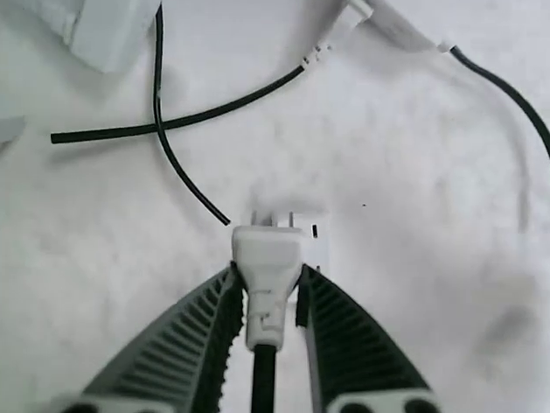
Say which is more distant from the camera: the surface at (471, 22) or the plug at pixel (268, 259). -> In terms of distance to the camera, between the surface at (471, 22) and the plug at pixel (268, 259) the larger belongs to the surface at (471, 22).
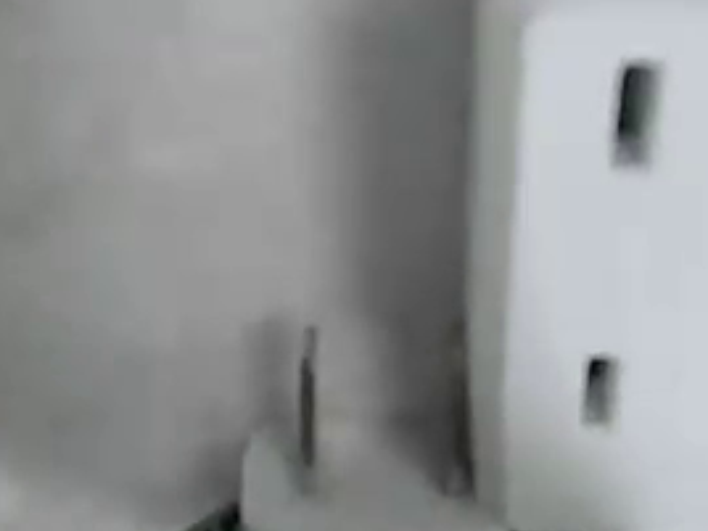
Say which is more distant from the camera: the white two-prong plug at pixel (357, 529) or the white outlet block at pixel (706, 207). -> In terms of distance to the camera, between the white two-prong plug at pixel (357, 529) and the white outlet block at pixel (706, 207) the larger belongs to the white two-prong plug.
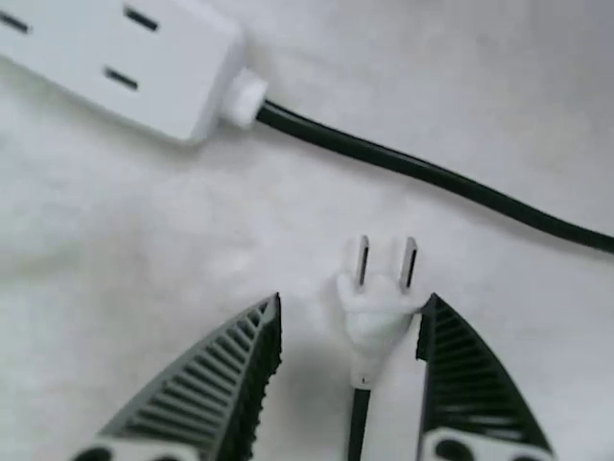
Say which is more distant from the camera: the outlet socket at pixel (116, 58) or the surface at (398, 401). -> In terms of distance to the camera, between the outlet socket at pixel (116, 58) and the surface at (398, 401) the larger belongs to the surface at (398, 401).
